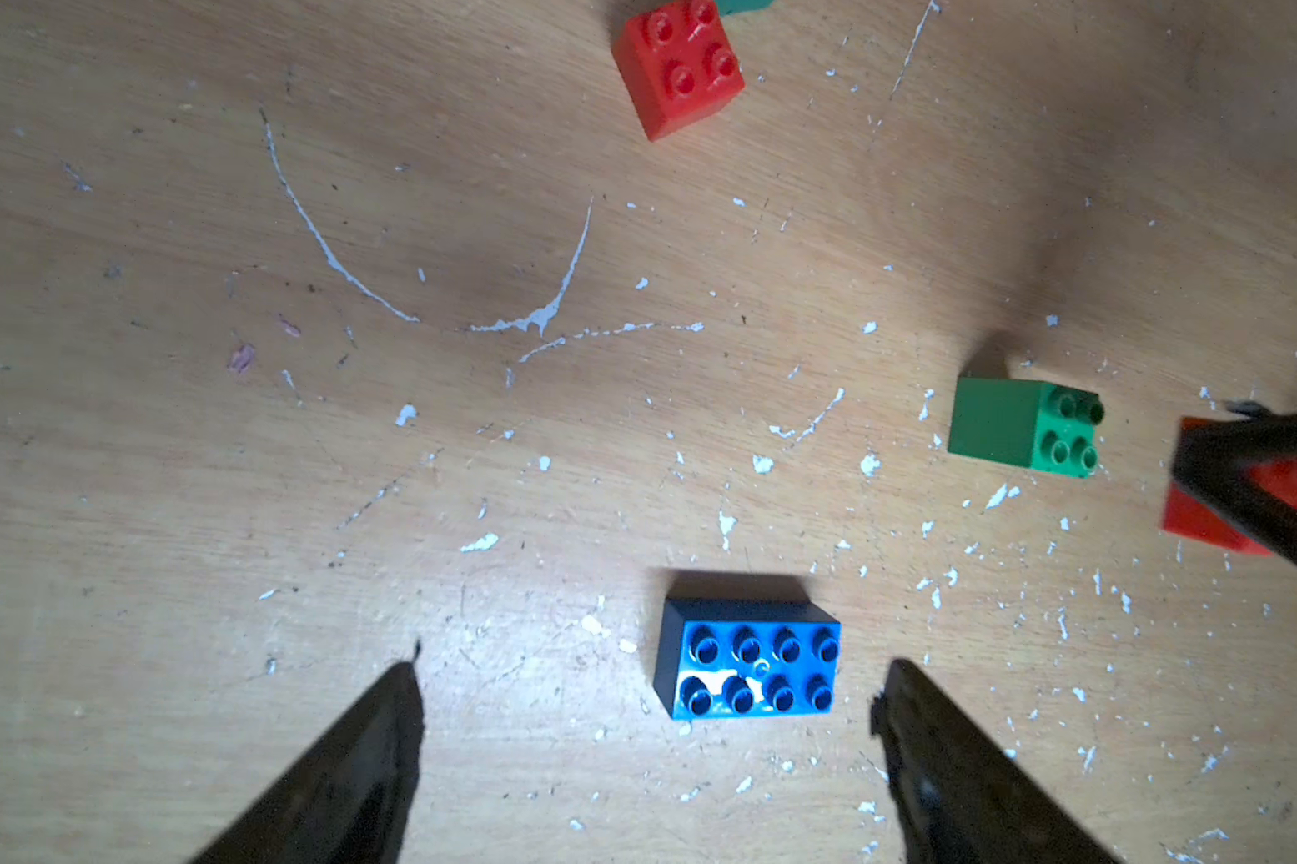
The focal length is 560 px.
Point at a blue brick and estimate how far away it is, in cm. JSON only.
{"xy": [745, 653], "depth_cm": 19.8}
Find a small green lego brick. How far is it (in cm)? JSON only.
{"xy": [1023, 424], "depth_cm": 21.6}
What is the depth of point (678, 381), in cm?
20.6
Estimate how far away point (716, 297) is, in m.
0.210
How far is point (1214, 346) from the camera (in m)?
0.303
